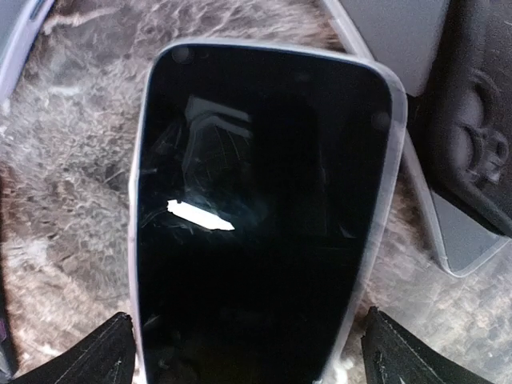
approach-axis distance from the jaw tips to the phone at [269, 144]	0.009 metres.
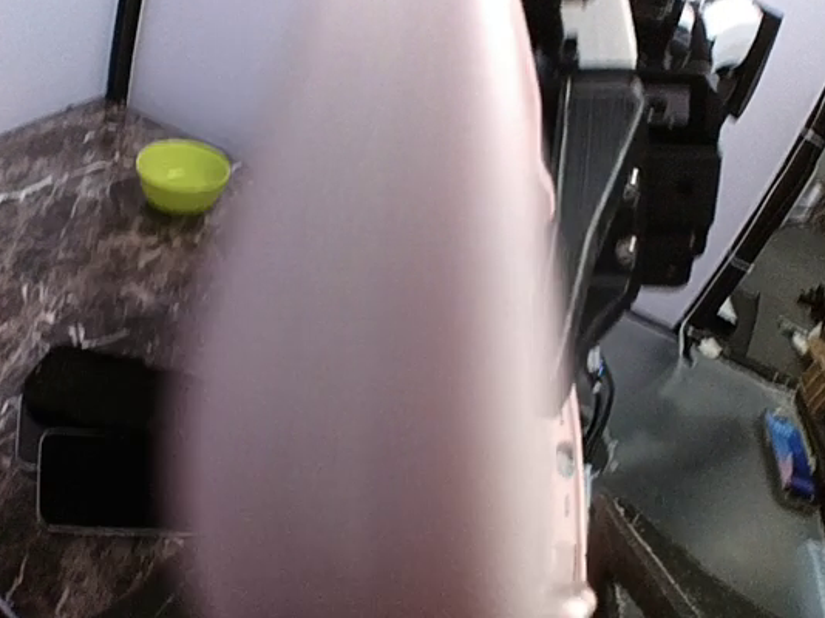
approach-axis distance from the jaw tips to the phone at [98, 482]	0.136 metres.
